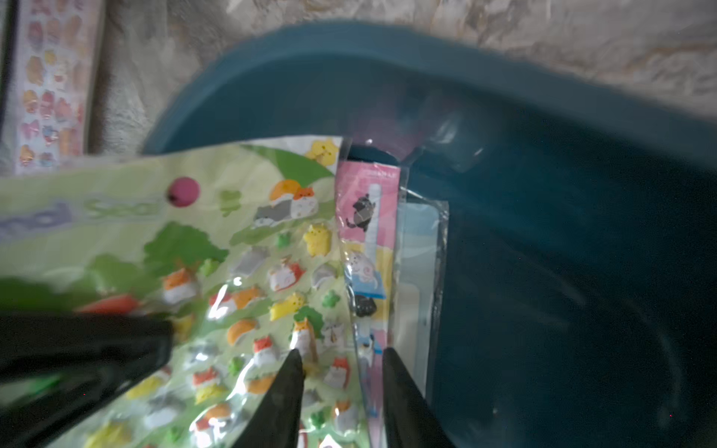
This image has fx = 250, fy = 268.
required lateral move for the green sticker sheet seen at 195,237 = left
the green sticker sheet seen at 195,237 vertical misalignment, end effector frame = 5.1 centimeters up
